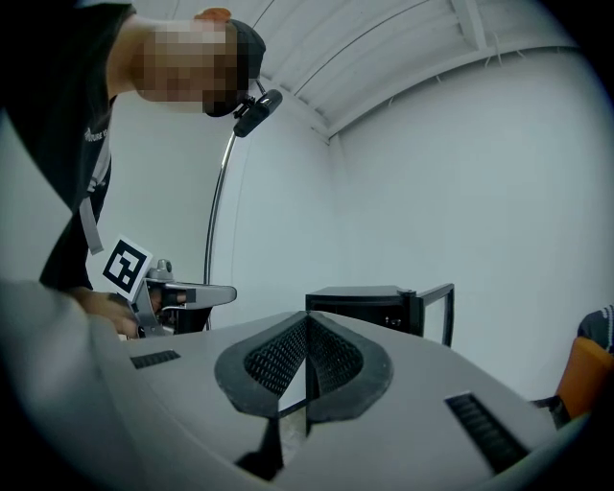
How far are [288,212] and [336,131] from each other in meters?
1.307

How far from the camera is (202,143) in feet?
2.841

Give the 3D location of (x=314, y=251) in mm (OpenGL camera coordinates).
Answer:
(44, -68, -1163)

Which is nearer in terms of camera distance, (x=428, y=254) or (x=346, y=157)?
(x=428, y=254)

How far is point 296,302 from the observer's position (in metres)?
0.972

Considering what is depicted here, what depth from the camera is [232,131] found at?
1.032m

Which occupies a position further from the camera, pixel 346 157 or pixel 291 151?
pixel 346 157

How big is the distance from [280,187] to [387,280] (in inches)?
43.07

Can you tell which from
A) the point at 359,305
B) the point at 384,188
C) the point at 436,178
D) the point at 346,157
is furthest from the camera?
the point at 346,157

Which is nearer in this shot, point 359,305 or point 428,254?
point 359,305

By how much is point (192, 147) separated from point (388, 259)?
1766 millimetres

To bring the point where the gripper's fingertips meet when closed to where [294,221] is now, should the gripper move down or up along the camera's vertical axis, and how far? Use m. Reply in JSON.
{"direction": "up", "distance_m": 0.221}

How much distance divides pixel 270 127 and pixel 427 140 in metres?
1.351

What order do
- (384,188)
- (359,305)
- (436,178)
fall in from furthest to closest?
(384,188) > (436,178) > (359,305)

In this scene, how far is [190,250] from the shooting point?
788 millimetres

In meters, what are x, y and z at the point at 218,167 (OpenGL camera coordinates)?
(-0.703, 0.591, -0.946)

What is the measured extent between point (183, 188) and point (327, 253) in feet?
4.031

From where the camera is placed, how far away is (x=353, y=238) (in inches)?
50.88

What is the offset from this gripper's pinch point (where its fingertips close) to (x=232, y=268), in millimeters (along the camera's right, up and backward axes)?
(-409, -88, -628)

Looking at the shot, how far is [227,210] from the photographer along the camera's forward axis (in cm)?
76.0

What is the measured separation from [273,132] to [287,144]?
0.519ft

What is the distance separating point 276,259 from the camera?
0.933 m

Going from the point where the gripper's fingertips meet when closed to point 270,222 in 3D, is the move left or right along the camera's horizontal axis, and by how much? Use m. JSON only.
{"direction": "left", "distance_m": 0.251}

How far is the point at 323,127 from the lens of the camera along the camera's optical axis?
1.454 metres

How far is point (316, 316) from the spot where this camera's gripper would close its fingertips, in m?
0.014

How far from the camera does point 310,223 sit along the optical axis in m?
1.187

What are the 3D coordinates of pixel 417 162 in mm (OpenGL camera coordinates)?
(885, 656, -924)
